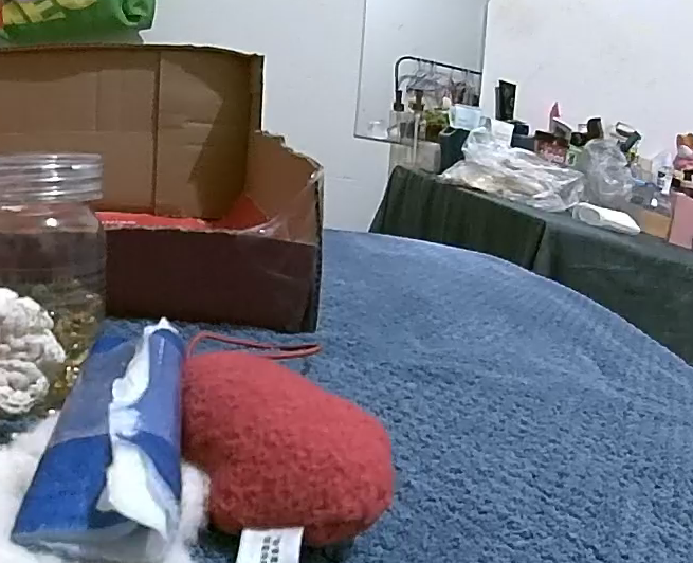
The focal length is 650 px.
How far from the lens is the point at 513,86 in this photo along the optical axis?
1.522 metres

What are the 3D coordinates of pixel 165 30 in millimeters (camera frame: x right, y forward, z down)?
(-344, 1307, -563)

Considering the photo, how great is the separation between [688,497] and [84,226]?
8.53 inches

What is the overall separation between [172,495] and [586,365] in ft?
0.913

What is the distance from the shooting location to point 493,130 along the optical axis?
1398mm

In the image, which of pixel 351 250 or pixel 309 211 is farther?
pixel 351 250

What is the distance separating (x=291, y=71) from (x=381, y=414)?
4.249 feet

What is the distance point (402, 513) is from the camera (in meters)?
0.156

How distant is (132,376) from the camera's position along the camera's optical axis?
0.140 m

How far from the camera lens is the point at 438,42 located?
13.985ft

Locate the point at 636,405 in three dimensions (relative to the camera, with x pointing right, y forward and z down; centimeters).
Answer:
(13.5, 27.5, 4.6)

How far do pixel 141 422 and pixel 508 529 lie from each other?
98 mm

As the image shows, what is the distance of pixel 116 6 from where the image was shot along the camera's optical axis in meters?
1.155

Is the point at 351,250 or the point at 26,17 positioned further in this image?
the point at 26,17

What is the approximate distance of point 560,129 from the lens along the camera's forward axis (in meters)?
1.432

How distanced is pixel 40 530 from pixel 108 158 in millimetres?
426

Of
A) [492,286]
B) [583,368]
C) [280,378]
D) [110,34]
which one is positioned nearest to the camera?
[280,378]

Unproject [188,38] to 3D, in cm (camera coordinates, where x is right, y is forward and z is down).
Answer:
(-29.9, 132.5, -54.2)

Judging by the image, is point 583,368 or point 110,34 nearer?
point 583,368

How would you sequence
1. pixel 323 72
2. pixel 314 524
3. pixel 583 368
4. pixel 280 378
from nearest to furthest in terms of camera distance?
pixel 314 524 < pixel 280 378 < pixel 583 368 < pixel 323 72

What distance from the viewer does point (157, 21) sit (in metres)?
1.297

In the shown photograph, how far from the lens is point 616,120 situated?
160.7cm

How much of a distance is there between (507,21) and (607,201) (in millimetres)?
529
